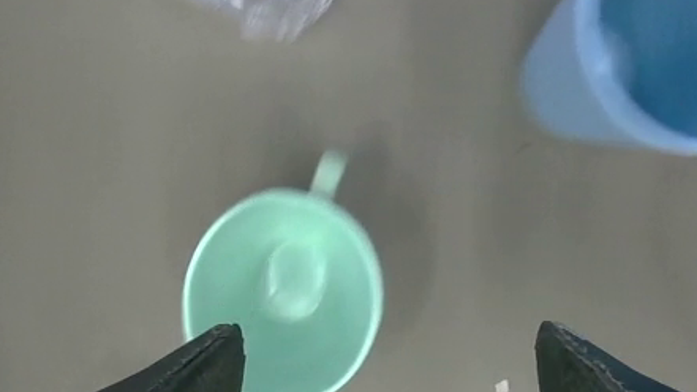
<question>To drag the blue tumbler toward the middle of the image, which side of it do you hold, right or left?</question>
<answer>Left</answer>
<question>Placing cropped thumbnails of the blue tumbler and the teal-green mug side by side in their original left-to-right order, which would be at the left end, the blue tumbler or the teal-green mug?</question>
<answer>The teal-green mug</answer>
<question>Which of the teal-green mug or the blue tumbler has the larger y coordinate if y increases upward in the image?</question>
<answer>The blue tumbler</answer>
